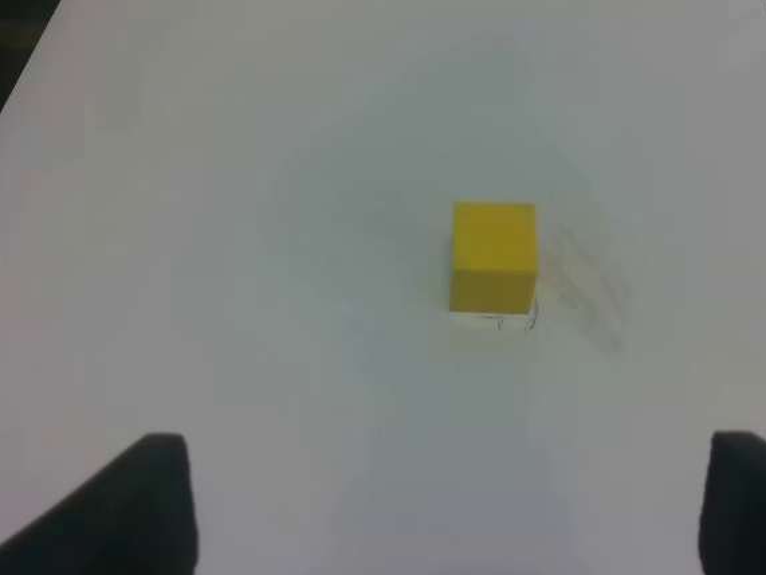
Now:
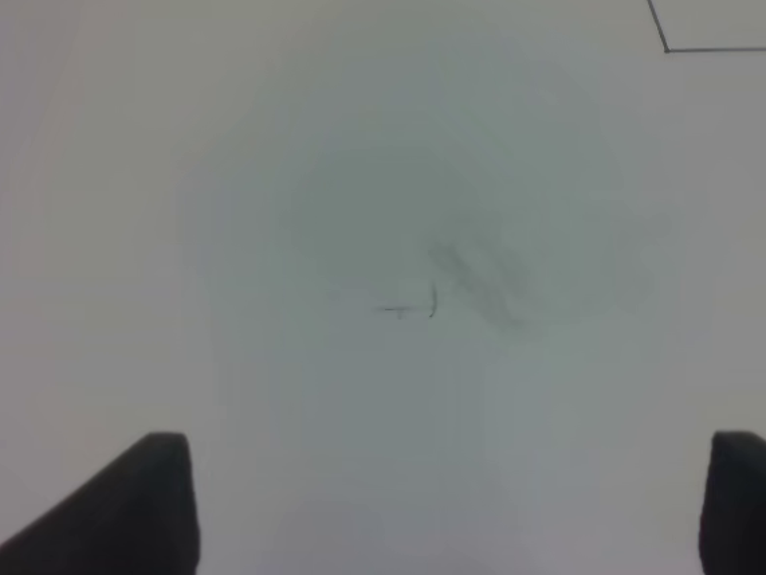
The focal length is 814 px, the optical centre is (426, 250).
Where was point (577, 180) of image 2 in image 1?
[688, 203]
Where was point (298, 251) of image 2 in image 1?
[401, 248]
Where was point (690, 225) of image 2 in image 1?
out of view
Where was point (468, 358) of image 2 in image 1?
[562, 371]
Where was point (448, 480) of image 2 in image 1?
[534, 491]
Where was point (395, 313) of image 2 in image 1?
[491, 319]
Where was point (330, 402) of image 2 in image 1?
[422, 400]
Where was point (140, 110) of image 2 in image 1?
[260, 99]
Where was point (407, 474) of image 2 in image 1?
[492, 481]
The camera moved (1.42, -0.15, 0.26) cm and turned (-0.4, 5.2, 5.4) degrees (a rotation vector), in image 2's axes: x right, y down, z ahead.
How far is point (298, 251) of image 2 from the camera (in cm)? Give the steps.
Match in image 1: (401, 248)
Lens distortion: small
Without the rotation = (401, 248) rotated by (0.4, -5.2, -5.4) degrees = (326, 248)
Parallax in x = 326 - 298 = 28 px
Pixels from centre = 326 - 426 = -100 px
Depth = (focal length * move right - pixels from centre * move ahead) / parallax = (814 * 1.42 - (-100) * 0.26) / 28 = (1155.88 - (-26)) / 28 = 1181.88 / 28 = 42.2 cm
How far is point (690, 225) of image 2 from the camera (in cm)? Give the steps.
Match in image 1: out of view, so can't triangulate
Depth by eye ~ 43.3 cm
